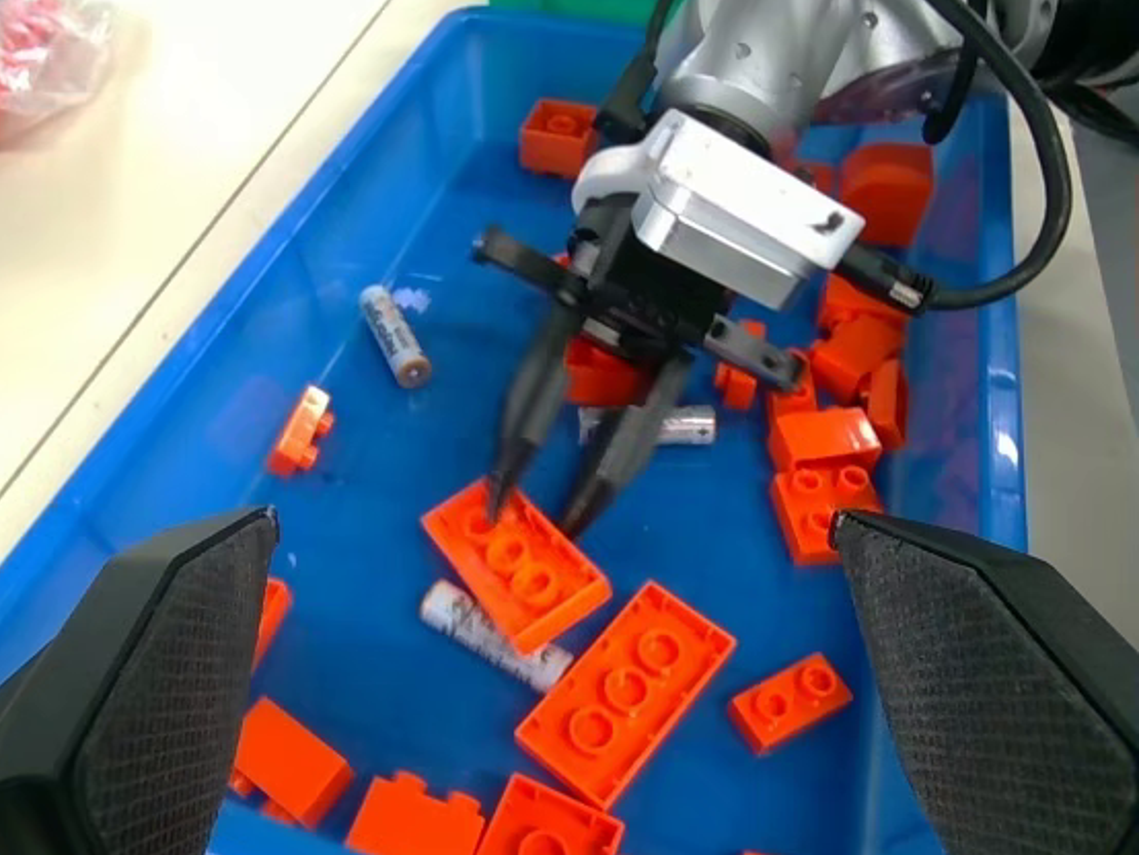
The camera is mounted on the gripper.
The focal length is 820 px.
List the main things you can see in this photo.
Orange-red toy bricks, a few small batteries, a blue bin, robot grippers, black cables and part of a clear plastic bag are in view.
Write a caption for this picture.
A robot gripper reaches into a blue bin to pick through scattered toy bricks and batteries.
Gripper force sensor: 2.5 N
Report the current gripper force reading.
The gripper force sensor reads 2.5 N.
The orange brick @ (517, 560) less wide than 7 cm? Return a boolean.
True
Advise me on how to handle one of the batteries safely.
Grip the battery gently around its middle, and avoid crushing it or bridging its two ends with metal.
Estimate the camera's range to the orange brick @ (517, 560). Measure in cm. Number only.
24.3
